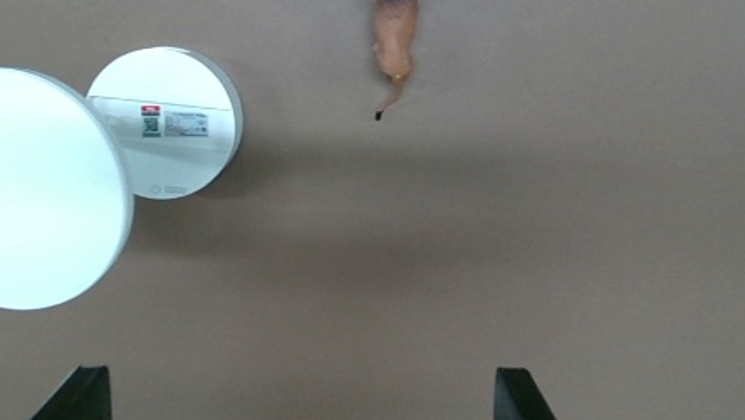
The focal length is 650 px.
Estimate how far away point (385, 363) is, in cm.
56.8
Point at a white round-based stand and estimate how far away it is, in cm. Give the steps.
Pixel: (166, 103)
Edge pixels: (139, 51), (206, 183)
Span in pixels = √((206 - 139)² + (183 - 51)²) = 148 px
Physical span ≈ 11.2 cm
Depth = focal length · physical span / span in pixels = 650 · 11.2 / 148 = 49.2 cm
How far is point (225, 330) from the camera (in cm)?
56.4
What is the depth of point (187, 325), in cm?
56.3
